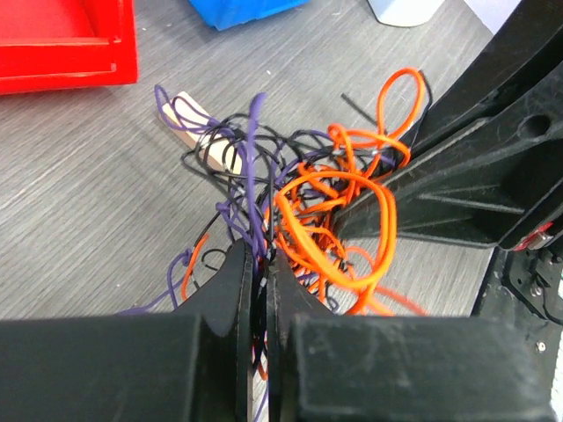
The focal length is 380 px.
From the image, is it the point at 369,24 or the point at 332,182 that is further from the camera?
the point at 369,24

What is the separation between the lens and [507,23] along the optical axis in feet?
0.477

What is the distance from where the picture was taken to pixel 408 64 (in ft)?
1.439

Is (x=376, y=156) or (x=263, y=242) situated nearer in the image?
(x=263, y=242)

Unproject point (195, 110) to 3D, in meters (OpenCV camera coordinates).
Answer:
(-0.063, -0.074, 0.277)

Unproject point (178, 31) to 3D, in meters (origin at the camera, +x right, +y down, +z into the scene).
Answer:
(-0.085, -0.147, 0.308)

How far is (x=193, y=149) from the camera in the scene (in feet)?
0.915

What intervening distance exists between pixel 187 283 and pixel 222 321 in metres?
0.182

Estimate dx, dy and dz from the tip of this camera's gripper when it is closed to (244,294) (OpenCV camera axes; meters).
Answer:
(-0.001, 0.002, -0.054)

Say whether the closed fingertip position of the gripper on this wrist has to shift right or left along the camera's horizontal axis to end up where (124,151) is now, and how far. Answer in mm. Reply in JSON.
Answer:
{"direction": "left", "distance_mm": 100}

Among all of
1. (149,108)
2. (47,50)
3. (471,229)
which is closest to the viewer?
(471,229)

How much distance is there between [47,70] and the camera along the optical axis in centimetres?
21.6

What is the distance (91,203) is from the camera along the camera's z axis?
237 mm

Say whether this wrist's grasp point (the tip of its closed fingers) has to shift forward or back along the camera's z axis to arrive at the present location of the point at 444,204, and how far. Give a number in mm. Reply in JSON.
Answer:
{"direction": "forward", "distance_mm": 18}

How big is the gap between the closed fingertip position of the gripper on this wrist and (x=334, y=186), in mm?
42

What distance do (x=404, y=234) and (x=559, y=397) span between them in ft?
0.461

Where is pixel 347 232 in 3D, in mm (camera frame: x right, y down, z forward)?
(27, 9, 158)

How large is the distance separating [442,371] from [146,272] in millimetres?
233

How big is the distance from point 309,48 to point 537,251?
32.7 centimetres

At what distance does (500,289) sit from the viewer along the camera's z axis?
1.278 ft

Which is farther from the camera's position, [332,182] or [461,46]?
[461,46]

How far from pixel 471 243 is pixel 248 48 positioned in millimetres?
254

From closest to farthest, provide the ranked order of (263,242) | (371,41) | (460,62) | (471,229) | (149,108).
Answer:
(263,242) → (471,229) → (149,108) → (371,41) → (460,62)

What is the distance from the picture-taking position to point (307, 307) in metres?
0.087

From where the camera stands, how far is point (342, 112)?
36.5 cm

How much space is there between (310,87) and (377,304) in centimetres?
20.3

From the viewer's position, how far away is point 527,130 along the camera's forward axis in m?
0.134
